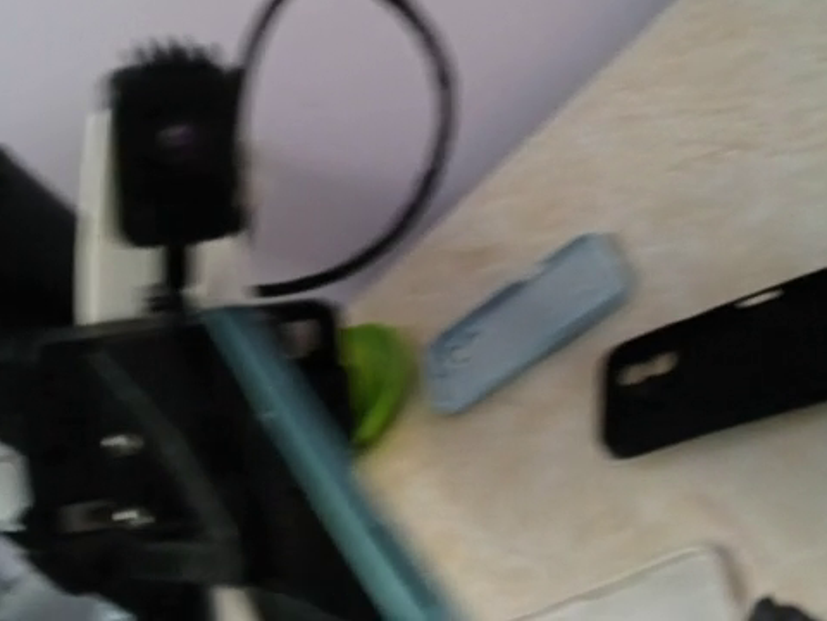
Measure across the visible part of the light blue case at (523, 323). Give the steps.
Actual span ≈ 15.9 cm
Opposite edges: (430, 389), (619, 256)
Span in pixels = √((619 - 430)² + (389 - 256)²) = 231 px
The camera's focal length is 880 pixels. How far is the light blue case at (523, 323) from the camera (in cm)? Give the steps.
Distance from the camera = focal length · actual span / span in pixels = 880 · 15.9 / 231 = 60.6 cm
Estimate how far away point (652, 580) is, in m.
0.381
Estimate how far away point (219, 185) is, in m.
0.232
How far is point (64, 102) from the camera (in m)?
0.715
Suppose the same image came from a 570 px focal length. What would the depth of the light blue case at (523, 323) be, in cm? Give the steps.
Distance from the camera = focal length · actual span / span in pixels = 570 · 15.9 / 231 = 39.2 cm
